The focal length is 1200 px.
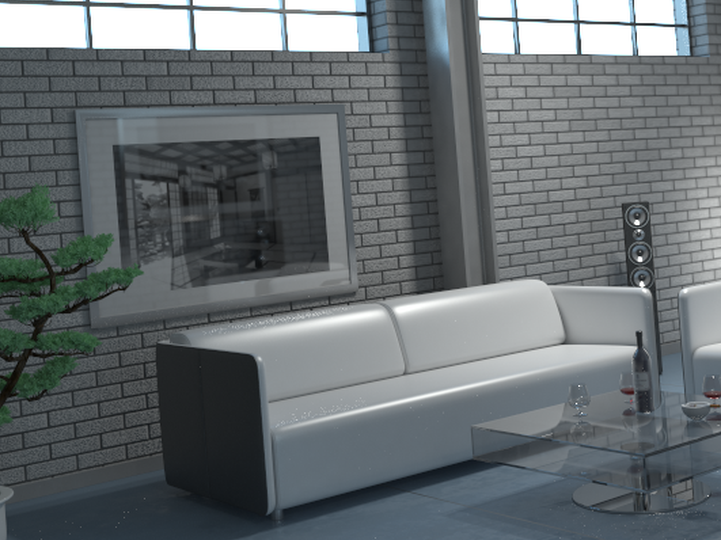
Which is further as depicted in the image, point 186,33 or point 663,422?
point 186,33

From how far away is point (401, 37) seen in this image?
264 inches

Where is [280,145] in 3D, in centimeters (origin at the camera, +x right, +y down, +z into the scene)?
(-41, -64, 624)

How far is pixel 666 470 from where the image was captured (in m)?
4.04

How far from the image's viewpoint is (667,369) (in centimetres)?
738

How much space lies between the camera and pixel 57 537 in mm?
4850

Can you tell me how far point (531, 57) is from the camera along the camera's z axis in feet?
23.8

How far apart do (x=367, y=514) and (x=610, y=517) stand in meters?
0.95

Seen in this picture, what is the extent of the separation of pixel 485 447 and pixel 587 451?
1.31ft

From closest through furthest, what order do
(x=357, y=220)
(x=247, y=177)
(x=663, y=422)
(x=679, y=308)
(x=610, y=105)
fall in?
1. (x=663, y=422)
2. (x=679, y=308)
3. (x=247, y=177)
4. (x=357, y=220)
5. (x=610, y=105)

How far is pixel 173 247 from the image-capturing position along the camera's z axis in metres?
5.91

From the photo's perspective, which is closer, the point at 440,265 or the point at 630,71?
the point at 440,265

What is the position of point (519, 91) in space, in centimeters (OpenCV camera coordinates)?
(96, -108, 720)

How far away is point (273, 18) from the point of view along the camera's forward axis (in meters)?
6.45

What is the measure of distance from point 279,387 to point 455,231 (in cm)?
173

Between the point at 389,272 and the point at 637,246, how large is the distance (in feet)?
5.24

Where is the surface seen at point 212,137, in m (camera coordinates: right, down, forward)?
(-0.73, -0.66, 6.02)

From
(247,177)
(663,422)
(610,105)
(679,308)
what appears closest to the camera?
(663,422)

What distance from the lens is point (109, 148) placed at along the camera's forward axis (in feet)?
18.8

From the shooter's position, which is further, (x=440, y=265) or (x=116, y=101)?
(x=440, y=265)

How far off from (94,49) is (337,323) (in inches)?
69.9

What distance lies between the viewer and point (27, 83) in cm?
551

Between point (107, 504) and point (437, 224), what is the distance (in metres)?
2.48
